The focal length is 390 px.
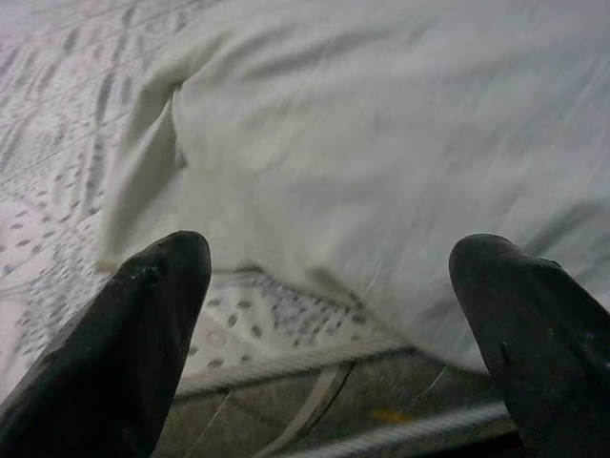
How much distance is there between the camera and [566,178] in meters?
0.15

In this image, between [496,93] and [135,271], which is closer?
[135,271]

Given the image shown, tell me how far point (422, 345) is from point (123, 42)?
1.819 feet

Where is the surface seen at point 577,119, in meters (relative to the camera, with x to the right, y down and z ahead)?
(0.109, -0.043, 0.154)

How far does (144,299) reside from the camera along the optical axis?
66 mm

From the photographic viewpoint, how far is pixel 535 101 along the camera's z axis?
159 mm

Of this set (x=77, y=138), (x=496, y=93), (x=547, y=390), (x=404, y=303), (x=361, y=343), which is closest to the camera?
(x=547, y=390)

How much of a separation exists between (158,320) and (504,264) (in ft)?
0.22

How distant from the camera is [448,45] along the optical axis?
0.567 feet

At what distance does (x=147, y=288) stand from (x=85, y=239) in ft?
0.84

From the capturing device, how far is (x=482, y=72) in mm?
166

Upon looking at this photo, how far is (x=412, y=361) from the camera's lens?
0.731 feet

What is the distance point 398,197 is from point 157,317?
0.13 meters

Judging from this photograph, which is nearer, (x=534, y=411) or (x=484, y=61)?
(x=534, y=411)

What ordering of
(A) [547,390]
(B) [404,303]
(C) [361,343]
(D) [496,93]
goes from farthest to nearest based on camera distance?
(C) [361,343]
(B) [404,303]
(D) [496,93]
(A) [547,390]

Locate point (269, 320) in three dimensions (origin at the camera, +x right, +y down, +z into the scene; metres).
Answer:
(-0.023, 0.056, 0.235)

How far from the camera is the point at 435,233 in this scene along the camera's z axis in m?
0.17

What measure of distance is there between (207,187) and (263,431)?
0.483 feet

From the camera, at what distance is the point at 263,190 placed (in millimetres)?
210

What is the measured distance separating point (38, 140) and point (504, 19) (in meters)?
0.41

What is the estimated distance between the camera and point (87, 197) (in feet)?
1.04

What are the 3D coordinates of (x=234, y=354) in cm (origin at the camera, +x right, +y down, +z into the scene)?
(-4.1, 7.3, 22.2)

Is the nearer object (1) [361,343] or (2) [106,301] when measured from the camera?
(2) [106,301]
